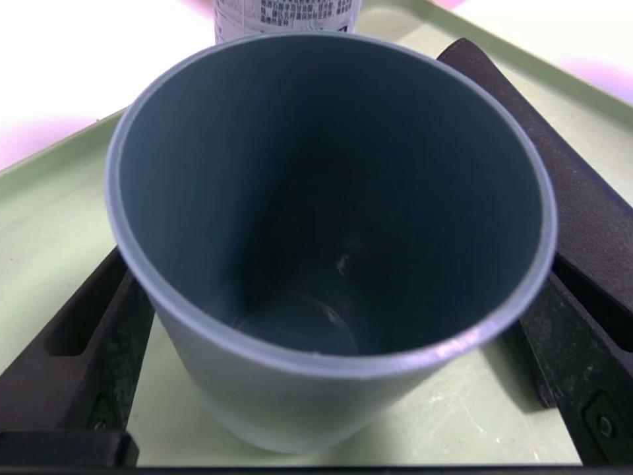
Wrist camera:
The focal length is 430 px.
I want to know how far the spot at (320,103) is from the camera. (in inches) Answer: around 3.8 in
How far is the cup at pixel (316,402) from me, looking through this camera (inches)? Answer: around 2.5 in
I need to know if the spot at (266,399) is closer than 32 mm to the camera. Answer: no
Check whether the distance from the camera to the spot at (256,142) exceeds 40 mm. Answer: yes
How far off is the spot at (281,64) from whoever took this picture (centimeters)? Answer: around 8.8 cm
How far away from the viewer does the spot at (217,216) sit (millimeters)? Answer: around 106 mm
